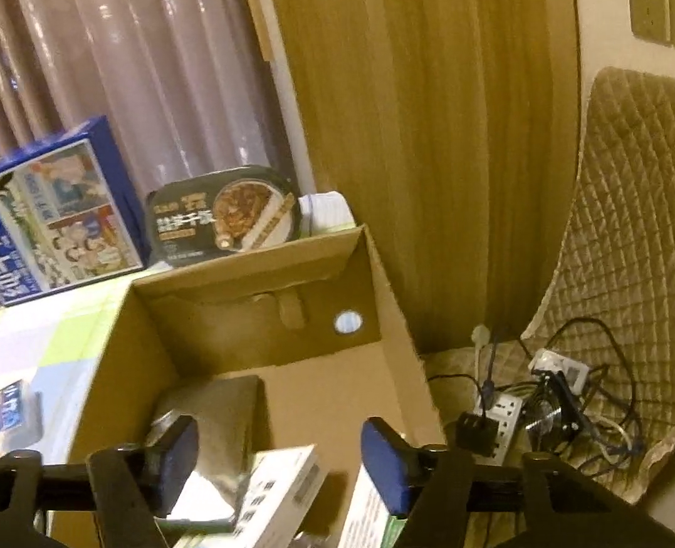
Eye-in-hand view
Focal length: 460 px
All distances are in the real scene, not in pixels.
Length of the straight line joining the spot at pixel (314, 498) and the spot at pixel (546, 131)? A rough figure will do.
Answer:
29 inches
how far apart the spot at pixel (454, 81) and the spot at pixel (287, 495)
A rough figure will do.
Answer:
25 inches
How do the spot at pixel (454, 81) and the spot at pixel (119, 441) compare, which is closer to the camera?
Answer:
The spot at pixel (119, 441)
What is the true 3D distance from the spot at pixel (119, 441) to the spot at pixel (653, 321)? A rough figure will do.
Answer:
26 inches
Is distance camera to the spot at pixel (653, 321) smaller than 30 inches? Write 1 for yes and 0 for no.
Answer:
1
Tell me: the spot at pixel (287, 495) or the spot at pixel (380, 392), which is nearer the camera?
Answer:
The spot at pixel (287, 495)
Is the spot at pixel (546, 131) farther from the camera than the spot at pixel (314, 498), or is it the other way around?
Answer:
The spot at pixel (546, 131)
